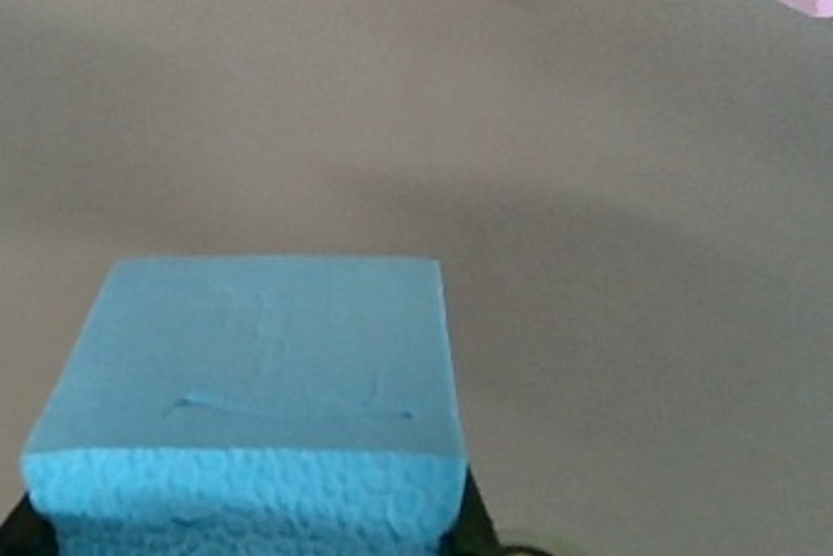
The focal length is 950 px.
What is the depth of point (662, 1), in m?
0.276
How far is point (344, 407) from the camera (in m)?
0.130
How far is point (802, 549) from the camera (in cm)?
33.4
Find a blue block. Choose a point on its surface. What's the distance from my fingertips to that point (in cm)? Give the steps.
Where the fingertips would meet: pixel (261, 513), depth ≈ 16.4 cm
Blue block: pixel (246, 461), depth ≈ 12.2 cm
Forward = object depth - fingertip depth = 12.2 - 16.4 = -4.2 cm
Right of the fingertips ≈ 0.1 cm
Down from the fingertips ≈ -2.3 cm
Straight-line distance = sqrt(forward^2 + right^2 + down^2) = sqrt((-4.2)^2 + 0.1^2 + (-2.3)^2) = 4.8 cm
